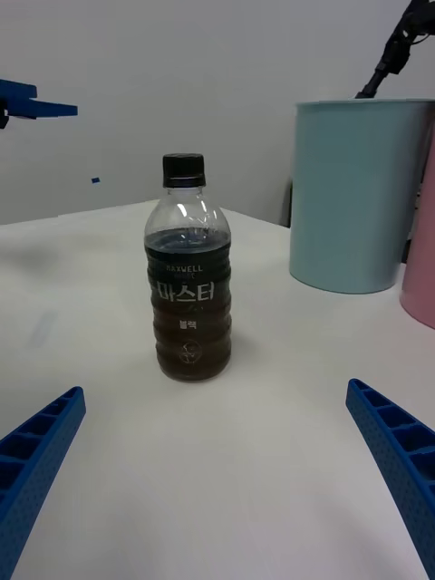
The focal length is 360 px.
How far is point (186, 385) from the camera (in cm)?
30.4
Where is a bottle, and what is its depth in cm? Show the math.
Location: (188, 278)
Edge pixels: (186, 154), (189, 380)
Apparent size = sqrt((189 - 186)^2 + (380 - 154)^2) = 226 px
Actual size: about 18.1 cm
Distance from the camera = focal length * actual size / apparent size = 360 * 18.1 / 226 = 28.8 cm
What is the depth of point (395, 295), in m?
0.448
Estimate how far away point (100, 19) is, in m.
1.181
